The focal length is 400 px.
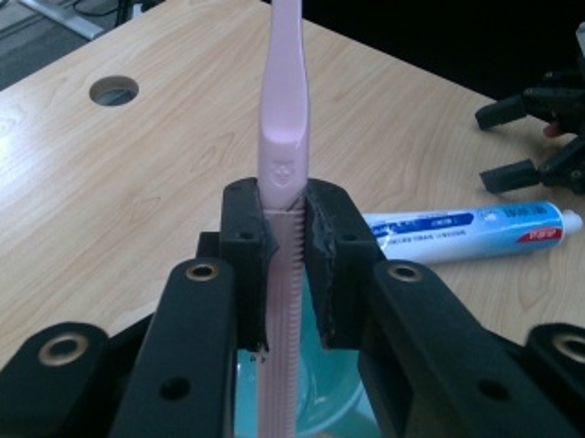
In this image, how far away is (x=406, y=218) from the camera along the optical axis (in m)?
0.313

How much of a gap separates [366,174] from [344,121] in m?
0.070

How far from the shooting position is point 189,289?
69mm

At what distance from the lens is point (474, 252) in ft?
1.021

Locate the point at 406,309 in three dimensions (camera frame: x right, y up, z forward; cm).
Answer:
(1.9, -1.5, 6.8)

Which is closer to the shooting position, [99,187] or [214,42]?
[99,187]

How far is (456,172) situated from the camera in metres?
0.384

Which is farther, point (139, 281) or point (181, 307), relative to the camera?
point (139, 281)

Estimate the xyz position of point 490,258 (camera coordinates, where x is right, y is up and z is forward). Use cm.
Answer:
(15.8, -3.2, 33.2)

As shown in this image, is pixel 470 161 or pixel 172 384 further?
pixel 470 161

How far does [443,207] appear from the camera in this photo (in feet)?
1.174

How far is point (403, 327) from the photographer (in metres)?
0.065

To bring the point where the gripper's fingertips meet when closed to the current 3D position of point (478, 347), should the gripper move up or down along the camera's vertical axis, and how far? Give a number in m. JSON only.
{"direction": "down", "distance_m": 0.017}

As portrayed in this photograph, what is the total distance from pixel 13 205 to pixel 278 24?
0.302 metres

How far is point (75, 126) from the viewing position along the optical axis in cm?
35.1

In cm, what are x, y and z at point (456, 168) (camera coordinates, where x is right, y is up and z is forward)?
(15.2, 4.7, 38.8)

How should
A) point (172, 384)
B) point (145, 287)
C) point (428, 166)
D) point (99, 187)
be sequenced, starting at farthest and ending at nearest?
1. point (428, 166)
2. point (99, 187)
3. point (145, 287)
4. point (172, 384)

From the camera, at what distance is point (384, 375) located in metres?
0.075

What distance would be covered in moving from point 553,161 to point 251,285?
337 mm

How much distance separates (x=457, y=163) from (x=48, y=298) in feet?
1.205

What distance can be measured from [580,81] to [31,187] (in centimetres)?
47.5

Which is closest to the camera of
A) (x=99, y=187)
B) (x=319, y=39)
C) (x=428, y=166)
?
(x=99, y=187)

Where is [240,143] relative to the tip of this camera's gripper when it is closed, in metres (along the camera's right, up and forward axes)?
(-0.049, 0.073, 0.255)

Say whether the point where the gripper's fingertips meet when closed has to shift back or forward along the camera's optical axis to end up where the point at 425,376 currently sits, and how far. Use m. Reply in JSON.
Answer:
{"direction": "back", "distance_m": 0.054}

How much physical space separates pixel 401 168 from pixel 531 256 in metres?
0.127

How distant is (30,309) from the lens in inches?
9.94

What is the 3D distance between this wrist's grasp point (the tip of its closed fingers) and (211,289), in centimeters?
4.6
